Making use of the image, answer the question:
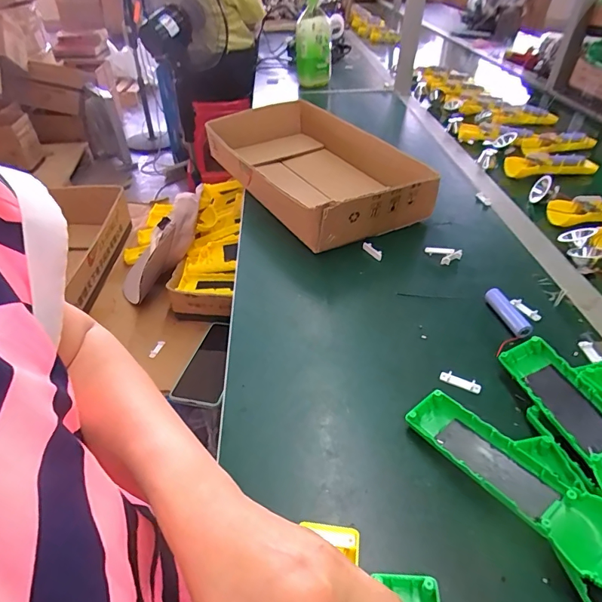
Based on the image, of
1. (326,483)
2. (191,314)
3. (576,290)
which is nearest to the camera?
(326,483)

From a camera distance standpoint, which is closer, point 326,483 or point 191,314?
point 326,483

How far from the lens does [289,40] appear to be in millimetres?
1574

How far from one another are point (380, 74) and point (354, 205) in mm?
1092

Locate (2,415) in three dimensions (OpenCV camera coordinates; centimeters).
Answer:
(-11.9, 4.6, 16.9)

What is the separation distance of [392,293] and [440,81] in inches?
41.65

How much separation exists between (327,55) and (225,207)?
659 millimetres

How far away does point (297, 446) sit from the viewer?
0.362m

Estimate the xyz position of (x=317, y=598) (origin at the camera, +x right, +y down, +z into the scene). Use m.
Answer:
(0.007, 0.134, 0.191)

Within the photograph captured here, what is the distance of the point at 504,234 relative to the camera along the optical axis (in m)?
0.615

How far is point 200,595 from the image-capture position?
0.205 meters

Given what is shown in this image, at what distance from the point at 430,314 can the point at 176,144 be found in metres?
2.530

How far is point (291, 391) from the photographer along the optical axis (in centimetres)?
40.7

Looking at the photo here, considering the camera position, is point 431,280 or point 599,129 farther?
point 599,129

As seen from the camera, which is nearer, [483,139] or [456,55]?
[483,139]

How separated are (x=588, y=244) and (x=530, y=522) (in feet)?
1.407

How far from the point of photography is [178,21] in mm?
1462

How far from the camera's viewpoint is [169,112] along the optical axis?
8.372ft

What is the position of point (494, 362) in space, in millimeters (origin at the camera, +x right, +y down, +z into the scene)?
(194, 62, 425)

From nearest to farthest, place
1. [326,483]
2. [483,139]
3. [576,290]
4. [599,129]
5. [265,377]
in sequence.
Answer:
1. [326,483]
2. [265,377]
3. [576,290]
4. [483,139]
5. [599,129]

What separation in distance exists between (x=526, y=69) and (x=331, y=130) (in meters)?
1.040

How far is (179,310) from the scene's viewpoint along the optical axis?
0.724 meters

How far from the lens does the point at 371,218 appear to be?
576 mm
